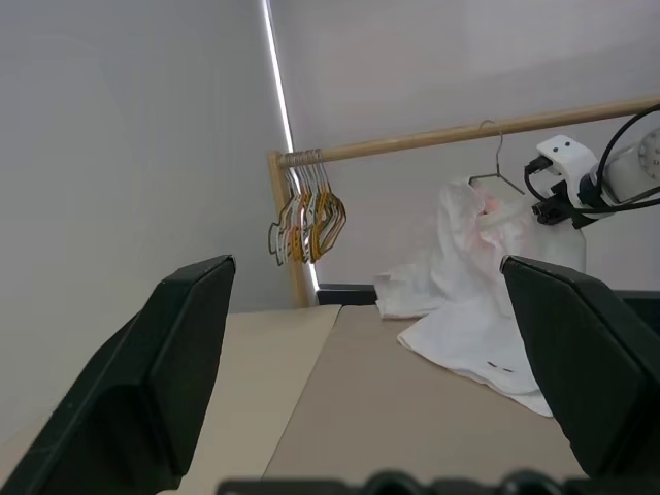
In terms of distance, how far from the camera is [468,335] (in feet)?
1.999

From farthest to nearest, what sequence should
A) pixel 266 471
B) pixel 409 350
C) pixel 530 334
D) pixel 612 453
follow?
pixel 409 350 > pixel 266 471 > pixel 530 334 > pixel 612 453

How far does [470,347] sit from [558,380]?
536mm

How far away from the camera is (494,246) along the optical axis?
0.639 metres

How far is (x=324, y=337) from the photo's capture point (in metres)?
0.705

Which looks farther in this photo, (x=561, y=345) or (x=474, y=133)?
(x=474, y=133)

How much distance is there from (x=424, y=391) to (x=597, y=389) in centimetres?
47.1

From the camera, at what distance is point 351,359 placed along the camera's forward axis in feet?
2.026

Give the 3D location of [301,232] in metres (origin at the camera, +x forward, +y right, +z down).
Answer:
(0.737, -0.055, -0.032)

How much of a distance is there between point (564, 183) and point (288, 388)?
44.5cm

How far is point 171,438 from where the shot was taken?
0.218 feet

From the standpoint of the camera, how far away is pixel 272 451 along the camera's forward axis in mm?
453

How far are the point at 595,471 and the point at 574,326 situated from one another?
0.98 inches

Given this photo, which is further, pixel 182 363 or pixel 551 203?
pixel 551 203

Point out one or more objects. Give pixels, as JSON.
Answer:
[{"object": "thin grey wire hanger", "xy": [498, 168]}]

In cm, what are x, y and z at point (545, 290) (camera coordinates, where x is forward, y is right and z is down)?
(8.5, 4.5, 0.9)

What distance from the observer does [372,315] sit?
759mm

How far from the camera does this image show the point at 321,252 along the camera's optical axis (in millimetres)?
738
